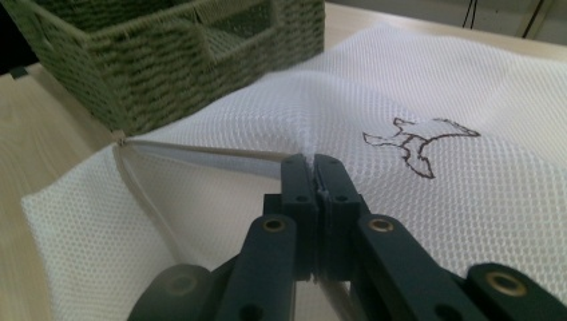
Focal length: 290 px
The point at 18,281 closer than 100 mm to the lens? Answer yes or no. No
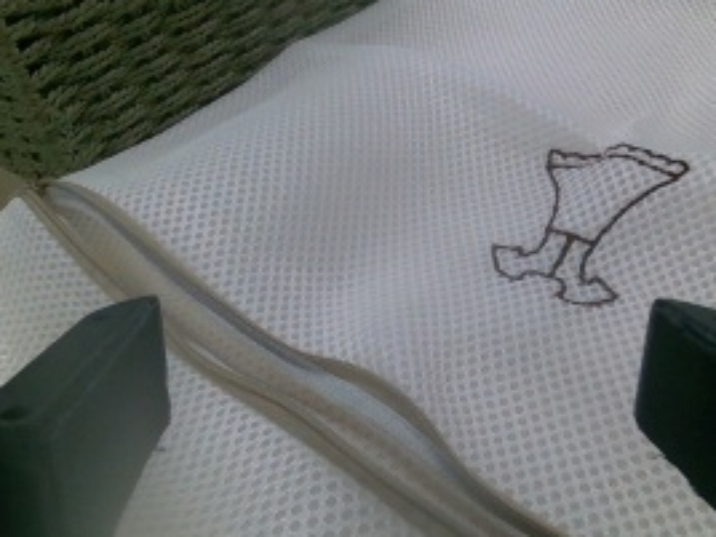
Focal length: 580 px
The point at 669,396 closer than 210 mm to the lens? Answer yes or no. Yes
